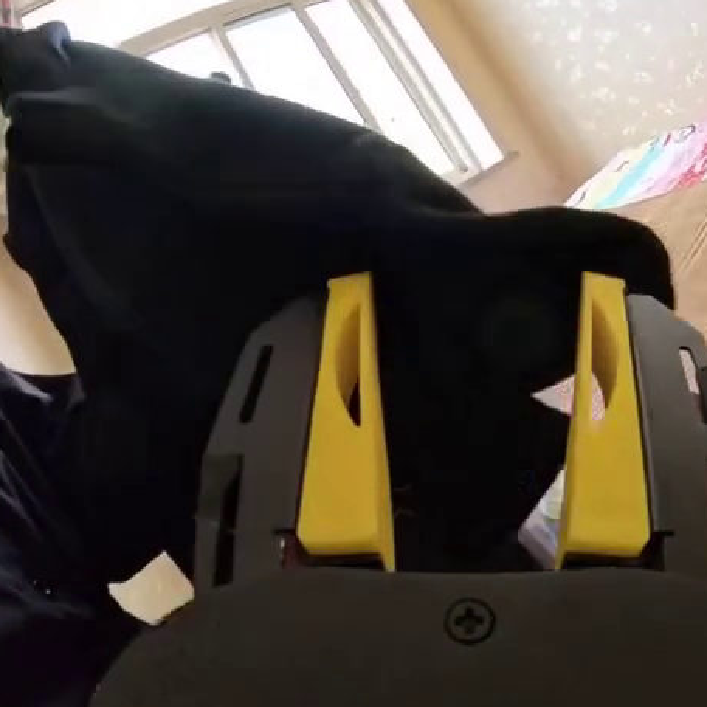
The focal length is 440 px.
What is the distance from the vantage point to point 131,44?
1717 millimetres

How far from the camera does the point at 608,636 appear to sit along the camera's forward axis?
0.138 feet

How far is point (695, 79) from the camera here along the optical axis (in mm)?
1153

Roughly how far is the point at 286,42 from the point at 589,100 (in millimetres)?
1569

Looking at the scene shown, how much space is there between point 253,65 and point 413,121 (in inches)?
34.11

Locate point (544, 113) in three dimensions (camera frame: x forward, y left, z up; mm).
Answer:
(1885, -953, 1244)

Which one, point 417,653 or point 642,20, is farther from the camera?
point 642,20

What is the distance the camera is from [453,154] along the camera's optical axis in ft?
6.83

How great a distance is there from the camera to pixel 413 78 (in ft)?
6.62

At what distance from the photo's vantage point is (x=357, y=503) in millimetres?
71

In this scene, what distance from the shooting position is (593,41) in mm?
1410

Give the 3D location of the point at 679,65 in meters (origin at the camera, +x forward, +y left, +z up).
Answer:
(1.170, -1.275, 1.163)

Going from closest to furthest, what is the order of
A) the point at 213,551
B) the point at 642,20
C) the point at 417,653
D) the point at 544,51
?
the point at 417,653 → the point at 213,551 → the point at 642,20 → the point at 544,51

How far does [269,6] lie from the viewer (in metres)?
1.85

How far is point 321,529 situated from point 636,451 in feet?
0.18

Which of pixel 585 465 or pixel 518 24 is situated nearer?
pixel 585 465

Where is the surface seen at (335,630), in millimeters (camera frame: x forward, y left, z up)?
(51, 4, -35)

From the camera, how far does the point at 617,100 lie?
151.1 centimetres

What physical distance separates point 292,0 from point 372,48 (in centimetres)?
52.9

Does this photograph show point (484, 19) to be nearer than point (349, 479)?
No

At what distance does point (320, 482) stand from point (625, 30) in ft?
6.97

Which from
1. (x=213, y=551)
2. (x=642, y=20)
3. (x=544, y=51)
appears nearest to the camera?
(x=213, y=551)

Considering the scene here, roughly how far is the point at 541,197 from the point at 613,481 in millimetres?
2306
